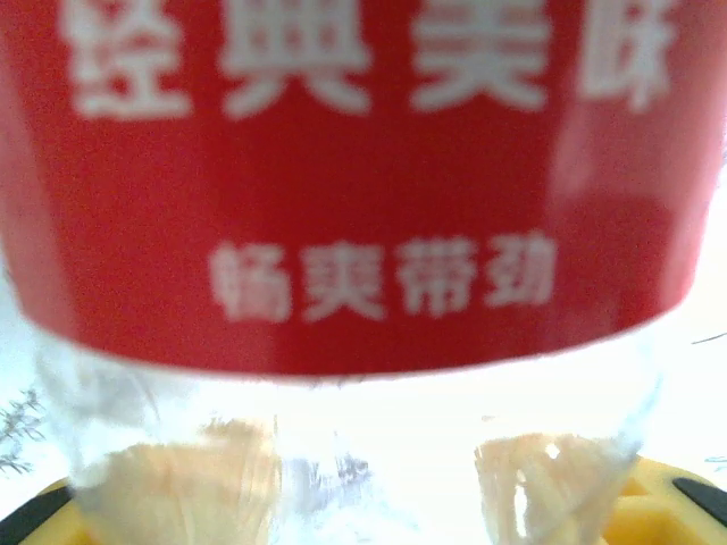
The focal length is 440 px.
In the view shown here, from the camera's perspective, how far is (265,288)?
7.7cm

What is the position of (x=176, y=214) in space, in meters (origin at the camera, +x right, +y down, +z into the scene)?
(-0.032, -0.010, 0.074)

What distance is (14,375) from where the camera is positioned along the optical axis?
0.419 ft

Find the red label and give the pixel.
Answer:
(364, 170)

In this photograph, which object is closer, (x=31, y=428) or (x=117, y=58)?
(x=117, y=58)

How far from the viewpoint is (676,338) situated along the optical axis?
140 mm

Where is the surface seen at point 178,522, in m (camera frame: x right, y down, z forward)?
(-0.024, 0.032, 0.056)

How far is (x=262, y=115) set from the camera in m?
0.070

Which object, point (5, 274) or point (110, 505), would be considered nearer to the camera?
point (110, 505)

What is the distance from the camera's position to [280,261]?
0.075 m

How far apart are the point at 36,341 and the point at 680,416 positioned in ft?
0.660

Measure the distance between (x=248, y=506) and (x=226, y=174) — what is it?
0.056m

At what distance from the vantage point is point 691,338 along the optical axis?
14.1 cm

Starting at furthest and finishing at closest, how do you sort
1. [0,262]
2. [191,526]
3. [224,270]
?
[0,262] → [224,270] → [191,526]

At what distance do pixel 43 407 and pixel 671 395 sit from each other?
0.195 m

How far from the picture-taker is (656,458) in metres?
0.144

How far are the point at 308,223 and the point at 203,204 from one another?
0.69 inches

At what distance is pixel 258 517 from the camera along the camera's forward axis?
81 millimetres
